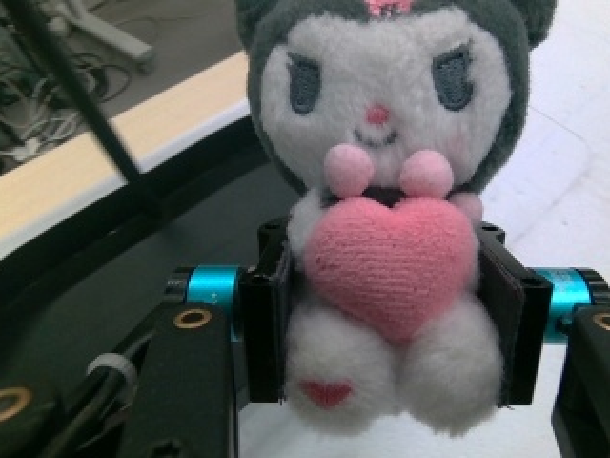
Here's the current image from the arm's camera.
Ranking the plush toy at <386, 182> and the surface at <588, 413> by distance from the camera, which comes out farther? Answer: The more distant is the plush toy at <386, 182>.
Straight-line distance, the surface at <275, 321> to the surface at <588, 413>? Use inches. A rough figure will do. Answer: ~2 in
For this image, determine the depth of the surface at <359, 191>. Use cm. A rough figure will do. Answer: Around 9 cm.
